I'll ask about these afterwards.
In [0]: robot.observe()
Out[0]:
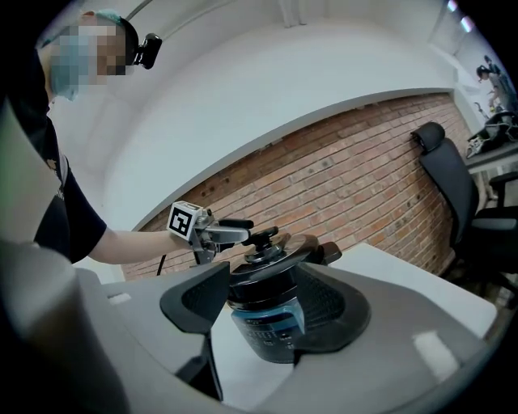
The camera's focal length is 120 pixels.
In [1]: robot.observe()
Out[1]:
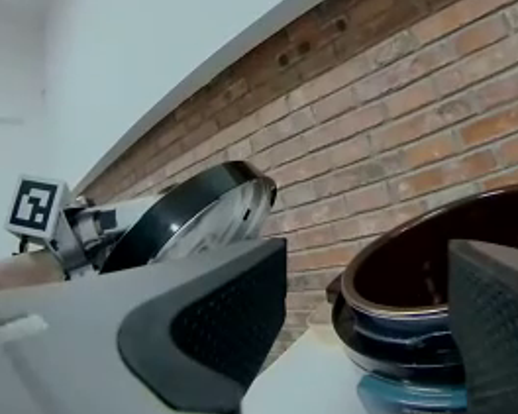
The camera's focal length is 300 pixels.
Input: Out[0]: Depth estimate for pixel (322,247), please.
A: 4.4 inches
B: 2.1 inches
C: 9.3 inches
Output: C
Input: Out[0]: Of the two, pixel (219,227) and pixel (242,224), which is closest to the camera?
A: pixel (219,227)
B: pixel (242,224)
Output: A
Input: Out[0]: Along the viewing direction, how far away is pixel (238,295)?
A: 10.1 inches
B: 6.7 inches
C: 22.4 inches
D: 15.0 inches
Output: B
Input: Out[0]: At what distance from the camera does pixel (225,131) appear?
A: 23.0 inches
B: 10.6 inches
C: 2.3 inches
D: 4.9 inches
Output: A
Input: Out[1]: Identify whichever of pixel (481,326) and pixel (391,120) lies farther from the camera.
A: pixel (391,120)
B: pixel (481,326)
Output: A
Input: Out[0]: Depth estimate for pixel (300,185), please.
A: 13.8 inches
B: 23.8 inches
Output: B
